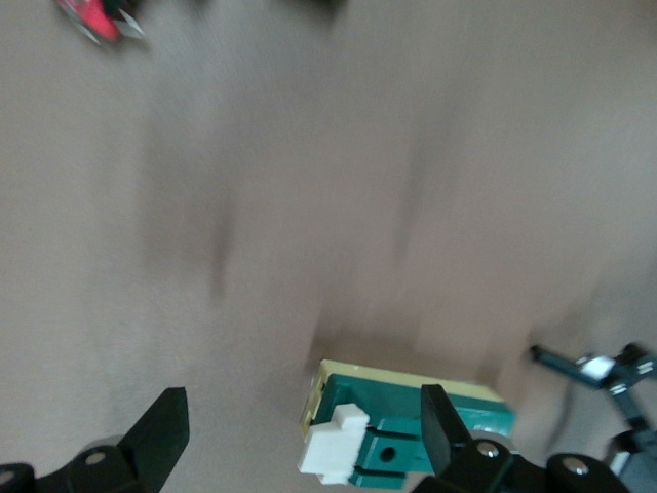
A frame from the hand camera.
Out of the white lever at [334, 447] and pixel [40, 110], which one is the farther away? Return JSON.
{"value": "white lever at [334, 447]"}
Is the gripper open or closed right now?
open
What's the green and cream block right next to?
the right gripper finger
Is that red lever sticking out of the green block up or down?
The piece sticking out of the green block is white, not red.
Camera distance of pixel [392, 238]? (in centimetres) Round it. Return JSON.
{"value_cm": 22}
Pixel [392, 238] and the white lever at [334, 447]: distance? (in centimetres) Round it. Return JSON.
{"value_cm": 11}
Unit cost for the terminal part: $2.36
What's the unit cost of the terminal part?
$2.36
